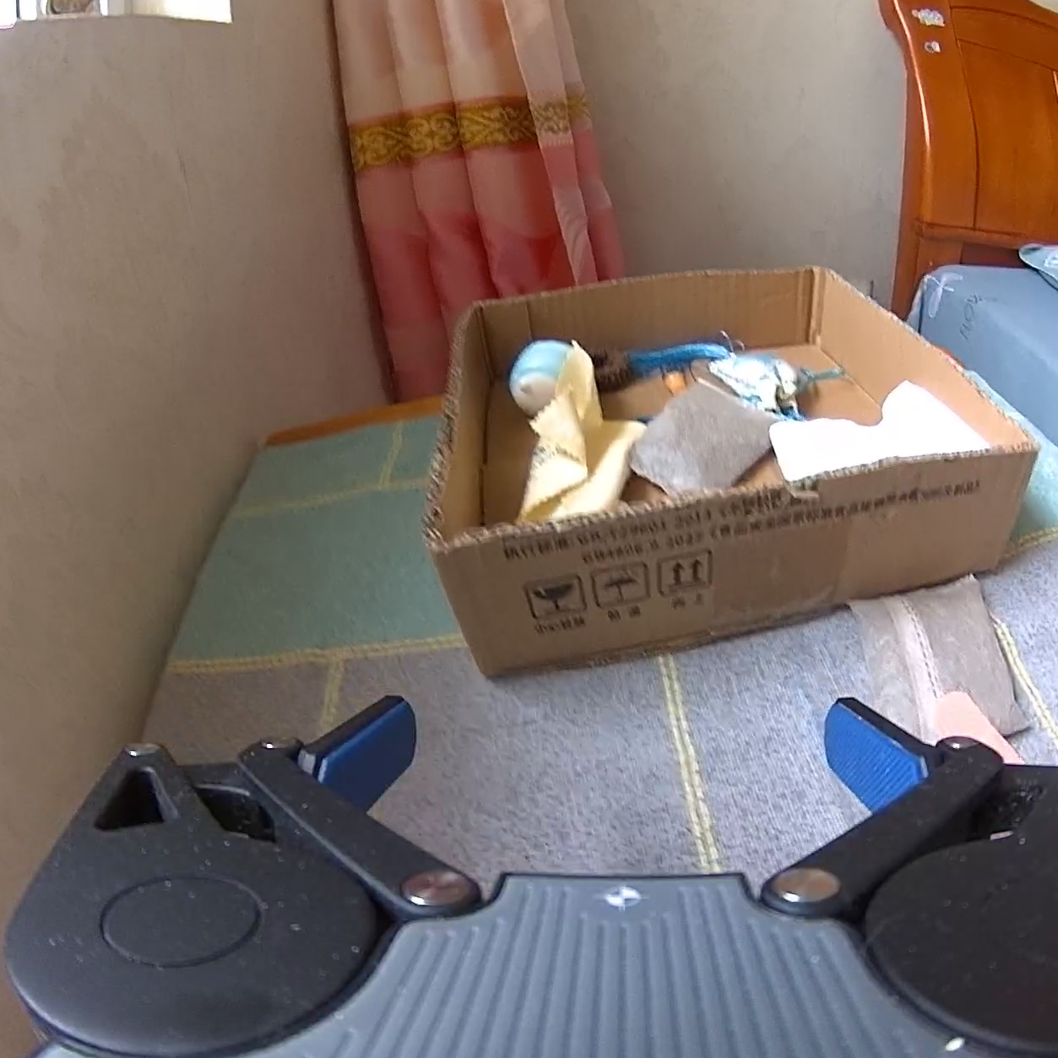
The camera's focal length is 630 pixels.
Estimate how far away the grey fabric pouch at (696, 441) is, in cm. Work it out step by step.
True size ≈ 5.5 cm
Endpoints: (652, 420), (749, 467)
Size in pixels = sqrt((749 - 652)^2 + (467 - 420)^2) = 108 px
Distance = focal length * true size / size in pixels = 630 * 5.5 / 108 = 32.1 cm
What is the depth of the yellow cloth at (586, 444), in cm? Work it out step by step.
True size ≈ 5.1 cm
Endpoints: (531, 425), (628, 460)
Size in pixels = sqrt((628 - 531)^2 + (460 - 425)^2) = 103 px
Distance = focal length * true size / size in pixels = 630 * 5.1 / 103 = 31.2 cm
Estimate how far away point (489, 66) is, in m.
0.563
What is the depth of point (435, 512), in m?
0.215
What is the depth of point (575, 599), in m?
0.228
